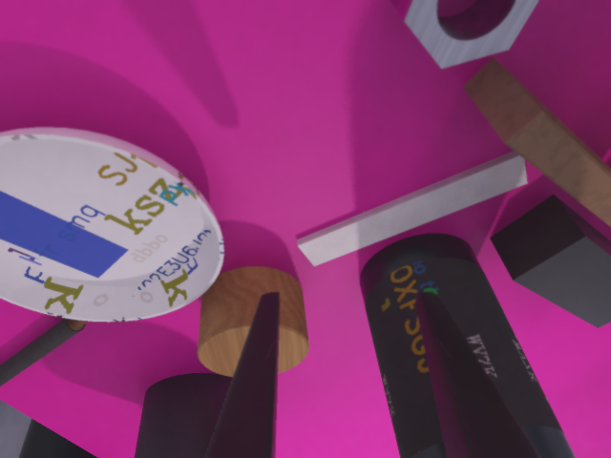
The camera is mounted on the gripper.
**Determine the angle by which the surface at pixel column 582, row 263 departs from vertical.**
90 deg

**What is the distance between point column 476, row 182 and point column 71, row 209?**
15.7 centimetres

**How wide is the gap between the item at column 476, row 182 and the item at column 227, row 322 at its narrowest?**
1.4 centimetres

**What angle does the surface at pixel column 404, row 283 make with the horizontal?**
90 deg

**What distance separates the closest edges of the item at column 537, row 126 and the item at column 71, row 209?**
9.4 centimetres

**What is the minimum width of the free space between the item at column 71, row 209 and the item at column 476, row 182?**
3.5 centimetres

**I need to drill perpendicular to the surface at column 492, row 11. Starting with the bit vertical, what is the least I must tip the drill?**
90 deg

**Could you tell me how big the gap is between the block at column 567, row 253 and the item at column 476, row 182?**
2.1 centimetres

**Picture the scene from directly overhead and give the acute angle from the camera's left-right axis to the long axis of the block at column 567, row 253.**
38 deg

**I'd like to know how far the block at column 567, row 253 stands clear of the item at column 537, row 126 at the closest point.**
1.0 centimetres

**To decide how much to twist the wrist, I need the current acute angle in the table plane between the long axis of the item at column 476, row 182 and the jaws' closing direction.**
27 deg

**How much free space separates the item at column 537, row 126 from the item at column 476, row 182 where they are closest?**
0.4 centimetres

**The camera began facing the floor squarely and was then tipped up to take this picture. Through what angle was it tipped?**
47 deg

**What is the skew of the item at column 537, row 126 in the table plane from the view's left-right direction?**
36 deg

